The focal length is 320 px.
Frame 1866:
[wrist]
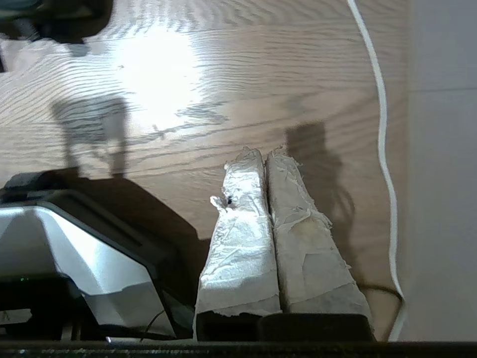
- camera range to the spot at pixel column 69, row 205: 39.1 centimetres
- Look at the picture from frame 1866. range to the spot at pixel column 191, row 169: 65.3 centimetres
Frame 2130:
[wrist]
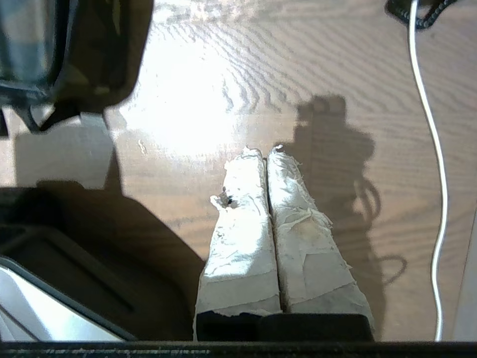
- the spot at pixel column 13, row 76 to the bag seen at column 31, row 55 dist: 3.3 centimetres
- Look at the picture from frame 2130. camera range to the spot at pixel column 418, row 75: 47.8 centimetres
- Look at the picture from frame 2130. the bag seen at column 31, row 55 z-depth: 32.1 centimetres
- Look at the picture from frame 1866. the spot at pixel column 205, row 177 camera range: 65.8 centimetres
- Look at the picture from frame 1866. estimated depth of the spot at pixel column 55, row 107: 61.7 centimetres
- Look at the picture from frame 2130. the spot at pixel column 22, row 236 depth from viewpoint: 33.2 centimetres
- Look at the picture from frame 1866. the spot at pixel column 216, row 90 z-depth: 62.4 centimetres
